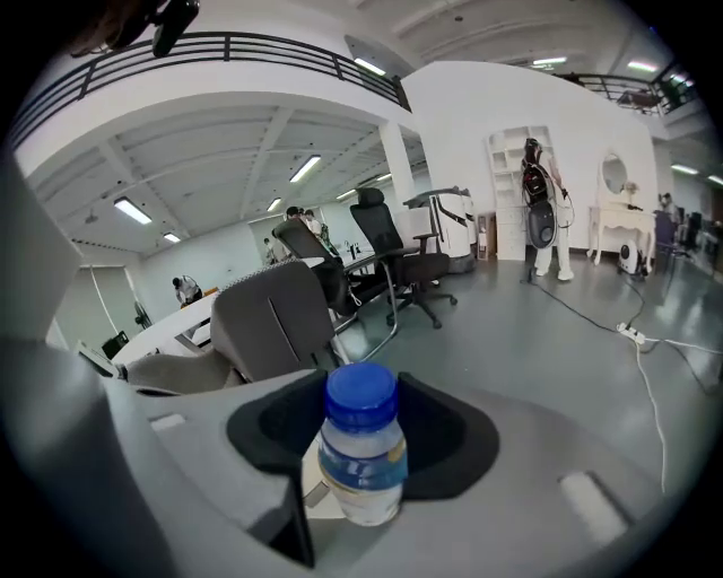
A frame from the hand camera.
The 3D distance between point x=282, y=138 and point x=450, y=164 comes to 2.80 metres.
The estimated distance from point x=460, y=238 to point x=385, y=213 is 1.00 metres.
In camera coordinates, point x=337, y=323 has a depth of 1.68 metres.
